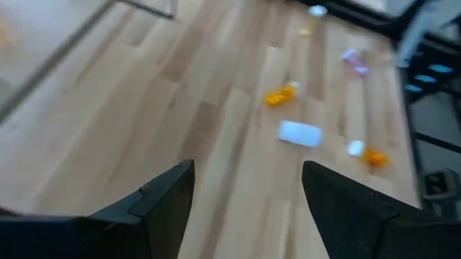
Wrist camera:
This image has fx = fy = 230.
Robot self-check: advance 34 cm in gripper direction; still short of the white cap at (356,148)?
No
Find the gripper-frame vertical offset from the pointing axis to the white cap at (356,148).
Down 10.8 cm
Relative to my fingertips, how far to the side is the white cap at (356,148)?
Right 20.1 cm
